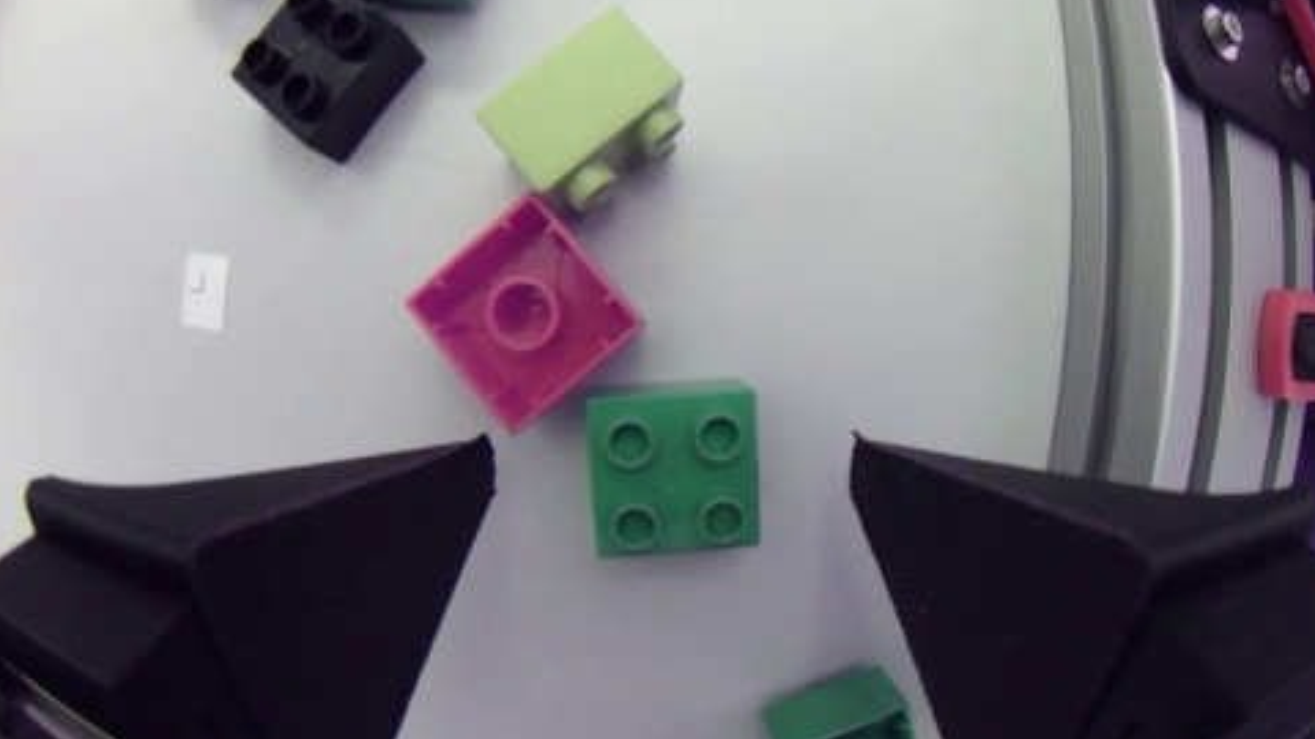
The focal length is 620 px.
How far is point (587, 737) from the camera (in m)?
0.127
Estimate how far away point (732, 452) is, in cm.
10.9
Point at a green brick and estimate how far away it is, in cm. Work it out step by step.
Location: (675, 483)
Edges: (591, 475), (757, 461)
Apparent size = √((757 − 591)² + (475 − 461)²) = 167 px
Physical size ≈ 3.1 cm
Distance = focal length × physical size ÷ apparent size = 620 × 3.1 ÷ 167 = 11.5 cm
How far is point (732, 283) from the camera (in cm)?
13.2
